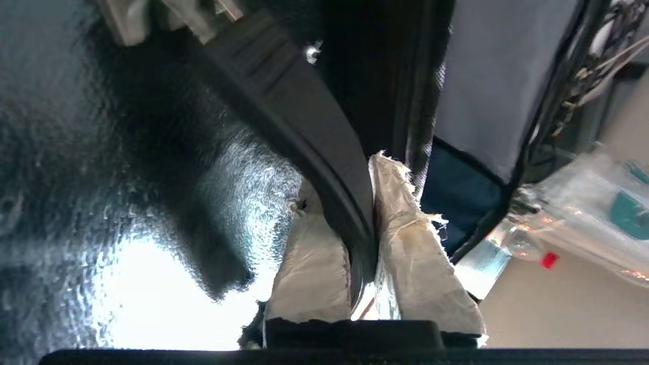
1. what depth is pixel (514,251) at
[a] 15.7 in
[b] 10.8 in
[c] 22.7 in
[c] 22.7 in
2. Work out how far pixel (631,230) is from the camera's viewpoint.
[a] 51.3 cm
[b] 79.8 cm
[a] 51.3 cm
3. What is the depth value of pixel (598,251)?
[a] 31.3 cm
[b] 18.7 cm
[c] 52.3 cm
[c] 52.3 cm
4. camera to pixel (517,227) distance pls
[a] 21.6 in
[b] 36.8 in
[a] 21.6 in
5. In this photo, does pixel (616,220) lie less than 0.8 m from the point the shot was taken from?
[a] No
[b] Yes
[b] Yes
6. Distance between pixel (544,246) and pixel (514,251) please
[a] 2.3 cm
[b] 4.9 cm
[b] 4.9 cm
